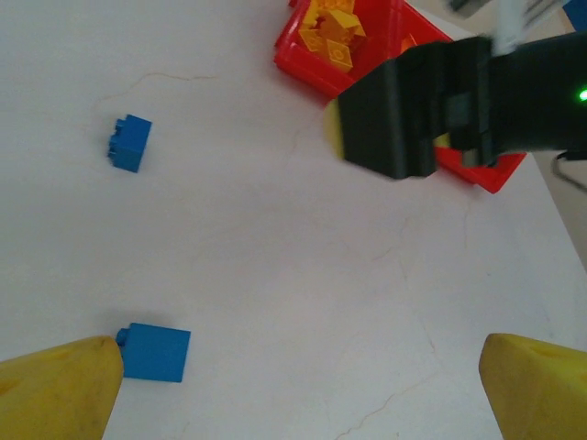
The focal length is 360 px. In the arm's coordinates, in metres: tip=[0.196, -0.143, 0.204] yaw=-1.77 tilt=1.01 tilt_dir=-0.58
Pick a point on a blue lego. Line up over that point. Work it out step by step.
Blue lego: at (153, 352)
Where the gripper would land: (166, 378)
Gap right in the picture ~ -0.010 m
Gap up in the picture ~ 0.015 m
Picture right, in the arm's axes = (cos(yaw), sin(yaw)) = (cos(-1.77), sin(-1.77)) = (-0.198, -0.980)
Picture up, in the arm's axes = (-sin(yaw), cos(yaw)) = (0.980, -0.198)
Move = gap right * picture right + gap up * picture up = -0.010 * (-0.198, -0.980) + 0.015 * (0.980, -0.198) = (0.017, 0.007) m
Goal = tip + move = (0.196, -0.143) + (0.017, 0.007) = (0.213, -0.136) m
Length of the move = sqrt(0.017**2 + 0.007**2) = 0.018 m
Lined up already (within 0.02 m)? 0.018 < 0.02, so yes
